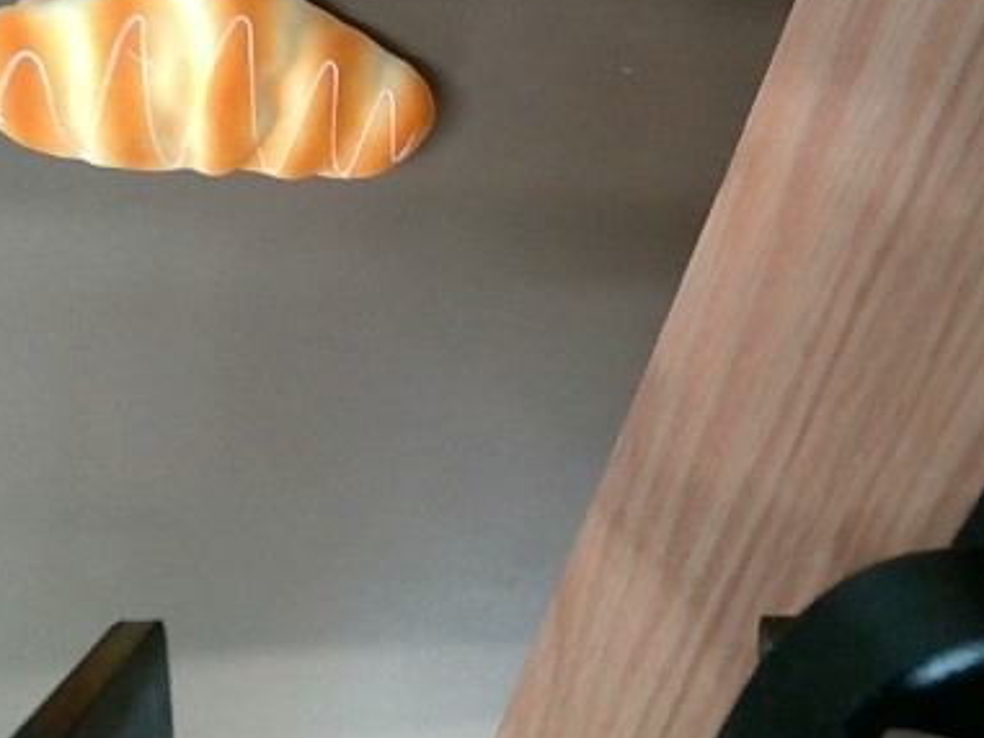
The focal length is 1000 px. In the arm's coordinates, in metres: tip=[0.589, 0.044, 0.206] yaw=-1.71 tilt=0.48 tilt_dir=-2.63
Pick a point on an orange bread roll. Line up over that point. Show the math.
Orange bread roll: at (166, 68)
Going straight down, the gripper lands at: (318, 156)
Gap right in the image ≈ -0.038 m
Gap up in the image ≈ 0.035 m
Image right, in the arm's axes = (cos(yaw), sin(yaw)) = (cos(-1.71), sin(-1.71)) = (-0.139, -0.990)
Image up, in the arm's axes = (-sin(yaw), cos(yaw)) = (0.990, -0.139)
Move = gap right * image right + gap up * image up = -0.038 * (-0.139, -0.990) + 0.035 * (0.990, -0.139) = (0.040, 0.033) m
New position = tip + move = (0.589, 0.044) + (0.040, 0.033) = (0.629, 0.077) m
Distance to move = sqrt(0.040^2 + 0.033^2) = 0.052 m
Already lined up (within 0.02 m)? 0.052 >= 0.02, so no
